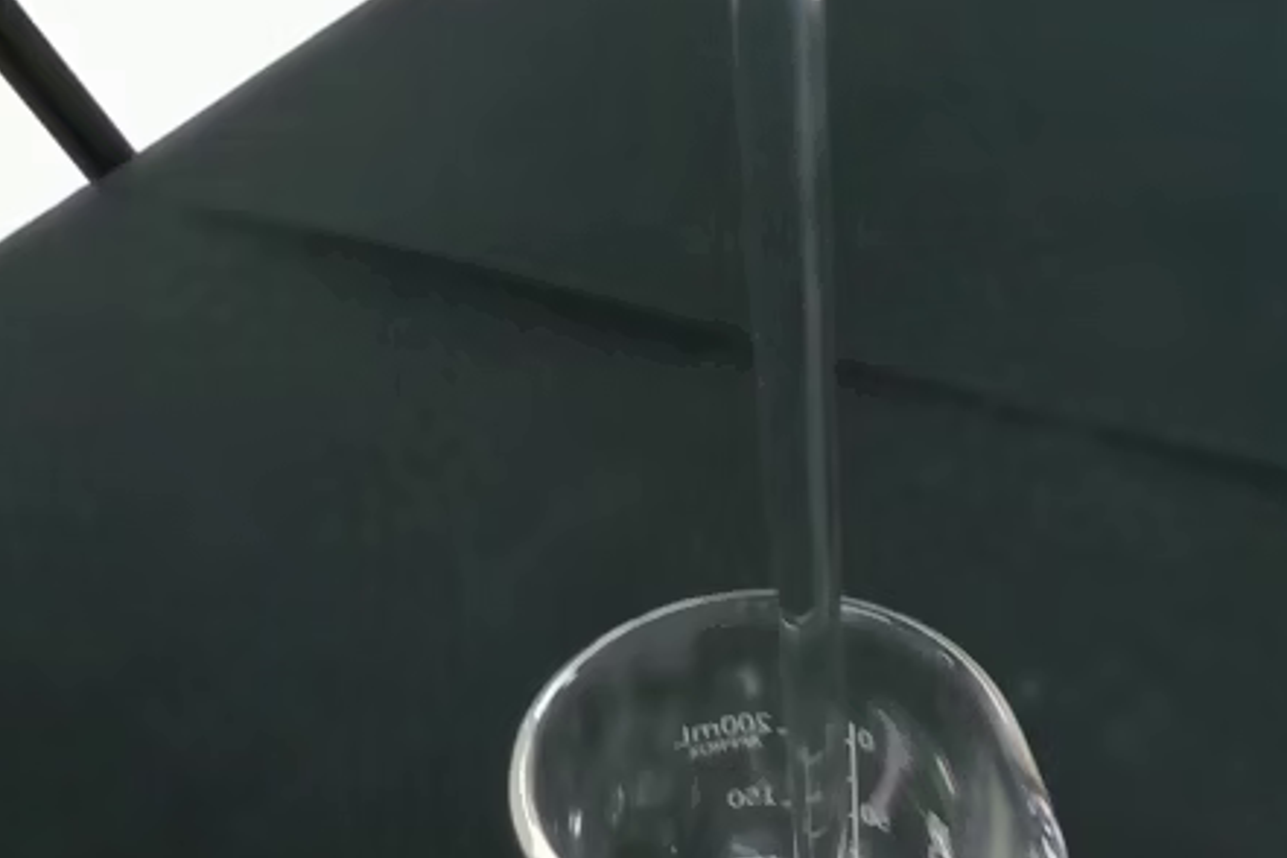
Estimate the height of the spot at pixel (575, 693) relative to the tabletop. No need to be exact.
0.10 m

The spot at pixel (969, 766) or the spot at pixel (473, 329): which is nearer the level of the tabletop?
The spot at pixel (473, 329)

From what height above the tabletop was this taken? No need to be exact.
0.27 m

